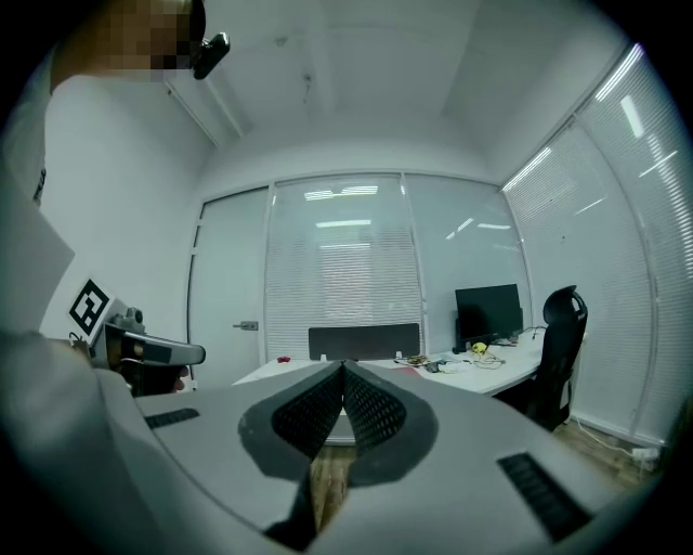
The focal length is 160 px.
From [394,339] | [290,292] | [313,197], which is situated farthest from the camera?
[313,197]

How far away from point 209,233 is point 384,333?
74.51 inches

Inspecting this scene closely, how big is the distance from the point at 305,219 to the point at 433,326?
133.2 centimetres

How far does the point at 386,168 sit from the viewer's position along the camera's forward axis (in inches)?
52.71

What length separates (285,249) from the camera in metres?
1.278

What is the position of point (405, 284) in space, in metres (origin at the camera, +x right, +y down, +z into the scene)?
(0.444, 0.040, 1.185)

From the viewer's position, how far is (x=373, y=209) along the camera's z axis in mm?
1308

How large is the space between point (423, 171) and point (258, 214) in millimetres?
1622

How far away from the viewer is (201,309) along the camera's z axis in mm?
1232

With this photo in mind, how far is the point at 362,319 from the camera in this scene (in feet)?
3.794

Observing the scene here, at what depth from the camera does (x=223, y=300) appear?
1.233 m

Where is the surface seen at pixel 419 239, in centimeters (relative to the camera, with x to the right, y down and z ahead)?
(59.2, -32.5, 123.7)

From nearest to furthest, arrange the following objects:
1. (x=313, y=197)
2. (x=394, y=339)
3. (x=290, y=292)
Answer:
(x=394, y=339), (x=290, y=292), (x=313, y=197)

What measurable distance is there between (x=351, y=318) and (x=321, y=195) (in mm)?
1078

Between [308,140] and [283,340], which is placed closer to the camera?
[283,340]

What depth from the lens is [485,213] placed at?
1.248 metres

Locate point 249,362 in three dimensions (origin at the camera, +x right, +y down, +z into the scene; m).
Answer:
(-0.789, 0.681, 1.136)

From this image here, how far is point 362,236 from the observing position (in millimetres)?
1269

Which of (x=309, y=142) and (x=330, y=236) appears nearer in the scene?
(x=330, y=236)

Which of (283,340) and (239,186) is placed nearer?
(283,340)

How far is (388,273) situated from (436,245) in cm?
48.4

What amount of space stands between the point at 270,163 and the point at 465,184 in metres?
2.040

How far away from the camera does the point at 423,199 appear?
1.300 m
